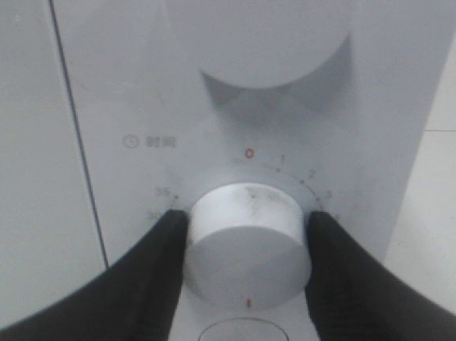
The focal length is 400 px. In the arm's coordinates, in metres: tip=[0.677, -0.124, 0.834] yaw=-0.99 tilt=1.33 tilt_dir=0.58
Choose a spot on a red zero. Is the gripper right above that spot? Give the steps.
Red zero: pixel (248, 154)
Going straight down, the gripper lands at: (246, 239)
Gap right in the image ≈ 0.000 m
Gap up in the image ≈ 0.006 m
Image right, in the arm's axes = (cos(yaw), sin(yaw)) = (cos(-0.99), sin(-0.99)) = (0.549, -0.836)
Image up, in the arm's axes = (-sin(yaw), cos(yaw)) = (0.836, 0.549)
Move = gap right × image right + gap up × image up = 0.000 × (0.549, -0.836) + 0.006 × (0.836, 0.549) = (0.005, 0.003) m
Goal = tip + move = (0.677, -0.124) + (0.005, 0.003) = (0.682, -0.121) m
Length of the move = √(0.005² + 0.003²) = 0.006 m
Lined up (within 0.02 m)? 0.006 < 0.02, so yes
